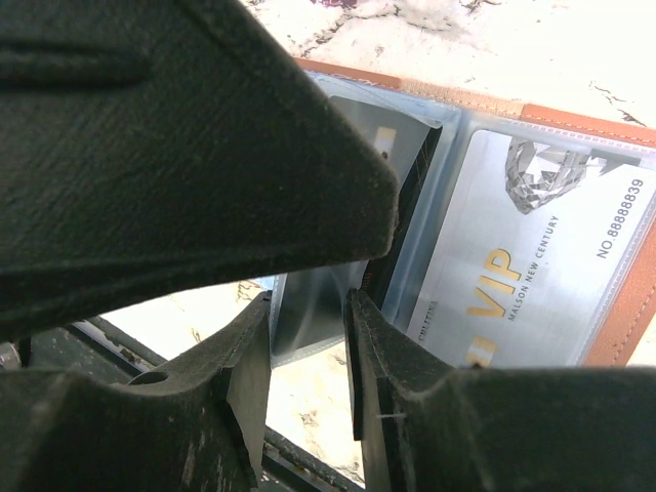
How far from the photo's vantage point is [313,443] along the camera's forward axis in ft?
0.681

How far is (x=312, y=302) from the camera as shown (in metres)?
0.135

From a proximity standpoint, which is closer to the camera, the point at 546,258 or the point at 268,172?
the point at 268,172

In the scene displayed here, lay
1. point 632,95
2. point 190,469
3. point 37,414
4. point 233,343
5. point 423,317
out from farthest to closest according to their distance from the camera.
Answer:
1. point 423,317
2. point 632,95
3. point 233,343
4. point 190,469
5. point 37,414

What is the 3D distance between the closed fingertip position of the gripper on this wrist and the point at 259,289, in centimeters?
6.0

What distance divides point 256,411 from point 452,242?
0.091 m

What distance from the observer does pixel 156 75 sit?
0.037 m

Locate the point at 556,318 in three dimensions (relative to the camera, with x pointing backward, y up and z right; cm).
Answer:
(-13.7, -2.4, 7.7)

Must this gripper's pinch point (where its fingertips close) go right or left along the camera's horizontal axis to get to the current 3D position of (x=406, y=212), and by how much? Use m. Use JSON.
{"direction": "right", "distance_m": 0.035}

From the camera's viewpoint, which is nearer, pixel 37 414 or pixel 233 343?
pixel 37 414

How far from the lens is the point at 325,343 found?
0.151 meters

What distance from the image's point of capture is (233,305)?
0.693 ft

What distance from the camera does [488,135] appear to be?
0.460 feet

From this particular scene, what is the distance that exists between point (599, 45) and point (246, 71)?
0.433 ft

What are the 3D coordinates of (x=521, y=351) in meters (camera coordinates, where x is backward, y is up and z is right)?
(-0.142, -0.036, 0.067)

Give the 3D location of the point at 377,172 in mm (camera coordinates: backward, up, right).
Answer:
(-50, 9, 6)

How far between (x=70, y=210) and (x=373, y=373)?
5.6cm

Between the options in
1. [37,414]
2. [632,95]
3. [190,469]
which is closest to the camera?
[37,414]

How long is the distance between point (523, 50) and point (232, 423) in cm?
14.0

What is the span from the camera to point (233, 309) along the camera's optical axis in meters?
0.212

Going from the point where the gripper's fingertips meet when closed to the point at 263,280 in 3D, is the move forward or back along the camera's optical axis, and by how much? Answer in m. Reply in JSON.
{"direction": "forward", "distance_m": 0.050}

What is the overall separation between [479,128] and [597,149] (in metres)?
0.037

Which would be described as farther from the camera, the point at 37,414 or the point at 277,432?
the point at 277,432

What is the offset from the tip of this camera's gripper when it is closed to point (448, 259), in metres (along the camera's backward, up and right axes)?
(-0.001, 0.015, 0.049)

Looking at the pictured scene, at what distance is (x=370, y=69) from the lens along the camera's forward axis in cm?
15.4

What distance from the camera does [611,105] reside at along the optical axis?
12.4cm

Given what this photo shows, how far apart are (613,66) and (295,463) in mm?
227
